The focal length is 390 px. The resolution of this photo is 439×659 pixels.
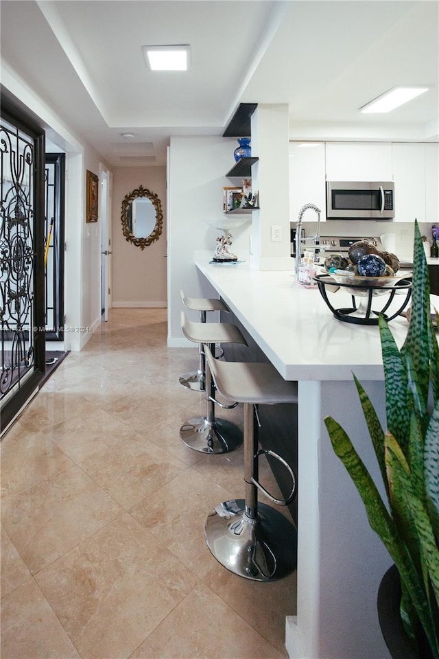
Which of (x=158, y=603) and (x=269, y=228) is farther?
(x=269, y=228)

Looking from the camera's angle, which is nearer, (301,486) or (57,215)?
(301,486)

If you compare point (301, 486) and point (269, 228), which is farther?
point (269, 228)

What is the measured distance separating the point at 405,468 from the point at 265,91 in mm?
3068

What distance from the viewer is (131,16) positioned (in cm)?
220

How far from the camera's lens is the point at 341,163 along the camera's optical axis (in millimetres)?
4293

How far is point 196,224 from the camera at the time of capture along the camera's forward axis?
14.2 ft

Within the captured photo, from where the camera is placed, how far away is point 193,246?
4363 mm

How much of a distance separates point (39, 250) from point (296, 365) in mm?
2904

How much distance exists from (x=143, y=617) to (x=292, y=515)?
2.27ft

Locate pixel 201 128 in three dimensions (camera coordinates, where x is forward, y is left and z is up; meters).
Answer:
(3.89, 0.18, 1.99)

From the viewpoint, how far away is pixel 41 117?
9.75ft

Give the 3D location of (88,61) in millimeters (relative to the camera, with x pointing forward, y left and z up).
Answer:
(2736, 919, 1875)

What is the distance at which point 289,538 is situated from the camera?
1505 millimetres

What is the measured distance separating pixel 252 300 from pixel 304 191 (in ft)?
9.86

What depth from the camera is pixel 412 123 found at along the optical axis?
13.6 ft

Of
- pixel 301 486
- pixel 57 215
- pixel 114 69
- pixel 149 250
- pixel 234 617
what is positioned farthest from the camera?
pixel 149 250

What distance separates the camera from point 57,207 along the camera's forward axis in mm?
4012

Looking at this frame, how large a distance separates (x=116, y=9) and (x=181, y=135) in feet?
6.64

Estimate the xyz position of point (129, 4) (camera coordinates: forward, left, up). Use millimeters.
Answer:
(2100, 481, 1744)

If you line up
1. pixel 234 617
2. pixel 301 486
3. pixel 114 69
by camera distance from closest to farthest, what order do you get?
pixel 301 486 < pixel 234 617 < pixel 114 69

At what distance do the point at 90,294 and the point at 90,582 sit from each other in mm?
3915

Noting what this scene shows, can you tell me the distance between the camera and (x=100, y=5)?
211 centimetres
